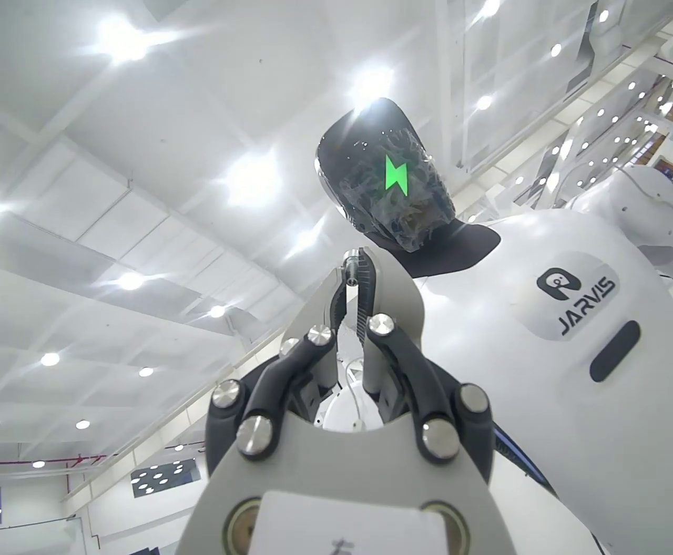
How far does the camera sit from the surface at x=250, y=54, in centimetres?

263.0 centimetres

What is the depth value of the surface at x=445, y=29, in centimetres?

300.8 centimetres

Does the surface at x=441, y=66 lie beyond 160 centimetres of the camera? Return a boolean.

true

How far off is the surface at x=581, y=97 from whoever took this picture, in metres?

4.245 metres

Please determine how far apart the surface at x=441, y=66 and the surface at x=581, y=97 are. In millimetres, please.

3059 millimetres

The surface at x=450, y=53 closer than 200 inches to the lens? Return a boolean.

true

